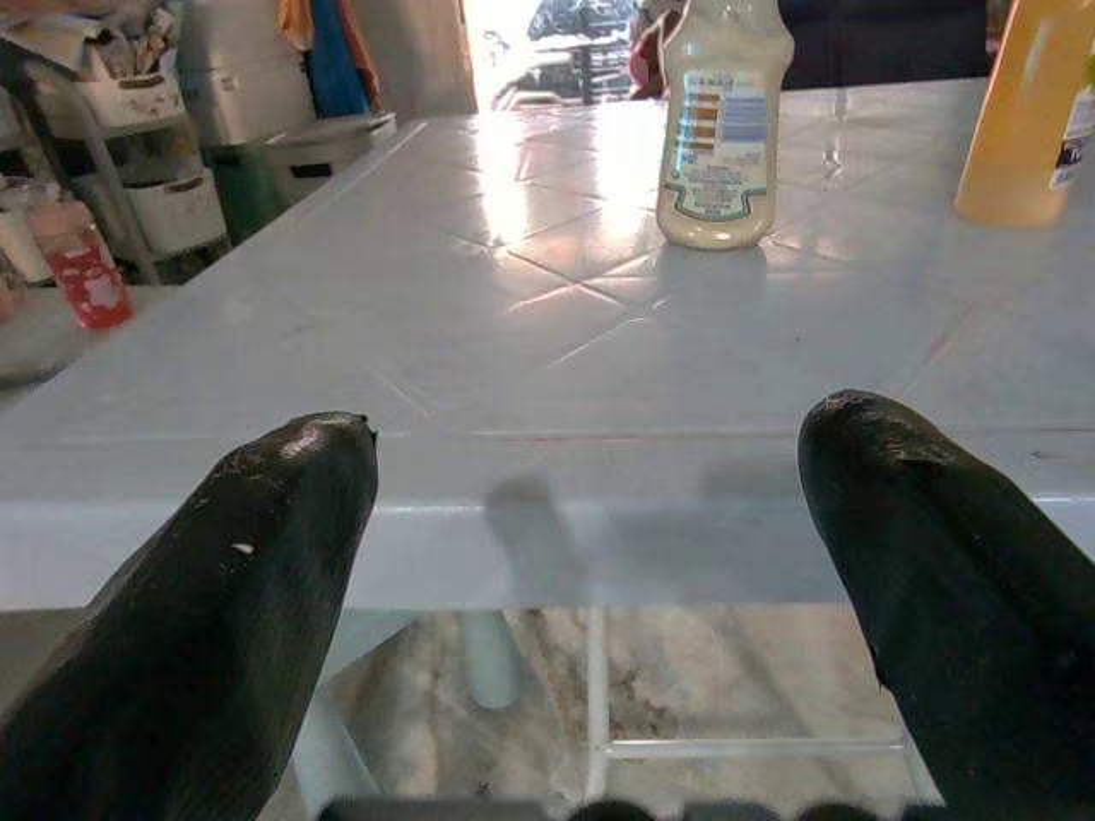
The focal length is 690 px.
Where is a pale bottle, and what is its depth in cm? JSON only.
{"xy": [722, 124], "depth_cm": 32.2}
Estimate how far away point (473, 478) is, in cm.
20.1
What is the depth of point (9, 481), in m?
0.213
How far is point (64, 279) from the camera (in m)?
0.984
